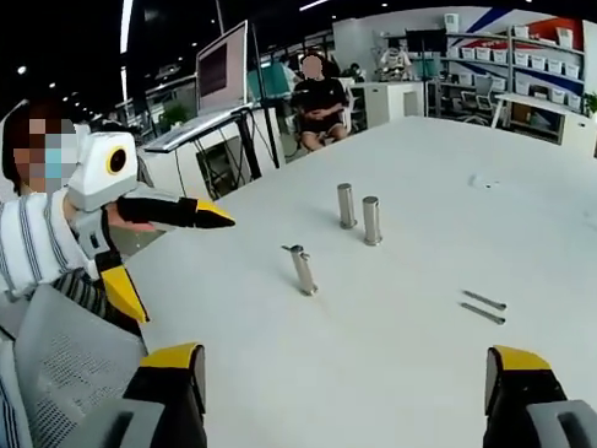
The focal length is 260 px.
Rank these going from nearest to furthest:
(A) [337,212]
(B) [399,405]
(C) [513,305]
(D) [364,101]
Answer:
(B) [399,405], (C) [513,305], (A) [337,212], (D) [364,101]

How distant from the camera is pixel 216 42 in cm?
65.1

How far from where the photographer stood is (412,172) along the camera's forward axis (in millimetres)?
504

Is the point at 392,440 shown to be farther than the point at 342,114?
No

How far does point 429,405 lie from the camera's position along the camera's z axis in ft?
0.49

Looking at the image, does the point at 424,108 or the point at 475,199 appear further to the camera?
the point at 424,108

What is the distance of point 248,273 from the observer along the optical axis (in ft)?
1.13

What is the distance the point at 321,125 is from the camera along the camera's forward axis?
2182mm

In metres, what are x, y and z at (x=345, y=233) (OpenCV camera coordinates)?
(0.067, 0.014, 0.372)

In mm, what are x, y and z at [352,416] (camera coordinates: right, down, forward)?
(38, 153, 162)

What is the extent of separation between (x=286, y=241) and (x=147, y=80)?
213.36 inches

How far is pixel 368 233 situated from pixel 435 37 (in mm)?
3988

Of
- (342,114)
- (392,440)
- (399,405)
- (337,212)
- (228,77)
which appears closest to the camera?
(392,440)

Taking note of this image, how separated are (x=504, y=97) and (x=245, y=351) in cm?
309.2

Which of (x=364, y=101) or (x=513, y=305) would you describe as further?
(x=364, y=101)

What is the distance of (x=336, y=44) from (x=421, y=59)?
8.302 ft

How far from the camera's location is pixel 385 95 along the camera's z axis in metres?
3.04

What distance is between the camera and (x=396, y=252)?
31.4 cm

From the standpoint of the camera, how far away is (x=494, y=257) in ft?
0.85

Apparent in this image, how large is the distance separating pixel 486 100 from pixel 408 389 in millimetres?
4972

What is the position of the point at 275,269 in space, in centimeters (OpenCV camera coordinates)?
(-3.1, 5.9, 33.9)

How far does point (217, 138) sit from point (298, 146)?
2.692 feet

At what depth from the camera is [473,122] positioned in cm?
354.4
